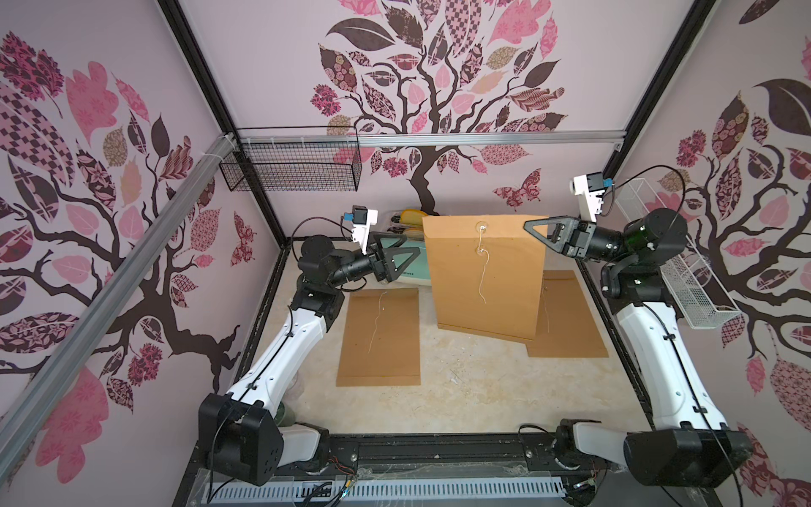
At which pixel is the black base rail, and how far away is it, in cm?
(450, 456), 76.4 cm
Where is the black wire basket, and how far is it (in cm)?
(328, 157), 95.1 cm
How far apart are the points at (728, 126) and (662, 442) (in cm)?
68.7
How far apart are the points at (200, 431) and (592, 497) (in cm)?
80.7
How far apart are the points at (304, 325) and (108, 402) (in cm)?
40.3
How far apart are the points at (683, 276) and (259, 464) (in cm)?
98.7
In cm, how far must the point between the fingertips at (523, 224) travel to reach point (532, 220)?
1.6
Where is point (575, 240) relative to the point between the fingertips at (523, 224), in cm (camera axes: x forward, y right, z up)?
-1.9, 8.4, -3.1
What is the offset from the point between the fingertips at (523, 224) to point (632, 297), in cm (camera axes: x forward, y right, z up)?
-8.0, 14.3, -12.7
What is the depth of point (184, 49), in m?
0.736
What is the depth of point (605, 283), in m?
0.524
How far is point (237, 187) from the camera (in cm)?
87.6
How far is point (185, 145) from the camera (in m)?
0.748
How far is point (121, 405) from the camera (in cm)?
59.1
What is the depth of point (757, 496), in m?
0.618
